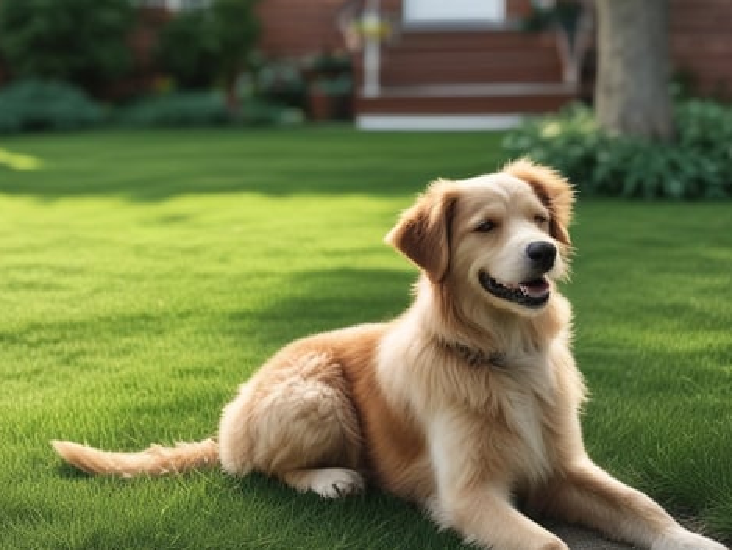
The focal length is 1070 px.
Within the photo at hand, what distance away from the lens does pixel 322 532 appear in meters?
3.43

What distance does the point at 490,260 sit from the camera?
3.52 metres

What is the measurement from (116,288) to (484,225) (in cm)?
413

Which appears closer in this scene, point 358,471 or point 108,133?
point 358,471

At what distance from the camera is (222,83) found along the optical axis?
2334cm

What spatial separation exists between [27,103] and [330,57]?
6.22 metres

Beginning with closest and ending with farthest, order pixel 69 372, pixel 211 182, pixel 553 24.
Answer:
1. pixel 69 372
2. pixel 211 182
3. pixel 553 24

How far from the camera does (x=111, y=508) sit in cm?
357

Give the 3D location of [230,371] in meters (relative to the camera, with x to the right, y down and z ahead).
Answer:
(-0.66, 0.47, 5.22)

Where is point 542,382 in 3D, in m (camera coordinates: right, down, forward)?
(0.59, 0.36, 3.62)

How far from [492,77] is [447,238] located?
1680 centimetres

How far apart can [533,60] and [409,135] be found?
4.07 m

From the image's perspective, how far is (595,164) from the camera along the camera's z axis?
11.0 m

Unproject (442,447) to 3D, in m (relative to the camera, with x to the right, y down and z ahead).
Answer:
(0.25, 0.57, 3.53)

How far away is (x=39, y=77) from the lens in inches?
889

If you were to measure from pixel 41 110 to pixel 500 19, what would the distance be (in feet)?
30.8

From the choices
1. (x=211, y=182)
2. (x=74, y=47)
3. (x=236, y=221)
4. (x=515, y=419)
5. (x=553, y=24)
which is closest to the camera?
(x=515, y=419)

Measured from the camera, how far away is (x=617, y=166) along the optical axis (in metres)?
10.8

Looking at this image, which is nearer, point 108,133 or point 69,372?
point 69,372

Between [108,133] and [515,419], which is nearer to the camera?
[515,419]

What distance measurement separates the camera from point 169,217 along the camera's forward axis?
1000cm

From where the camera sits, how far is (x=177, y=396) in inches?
191

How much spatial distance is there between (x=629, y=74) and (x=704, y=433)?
758 centimetres
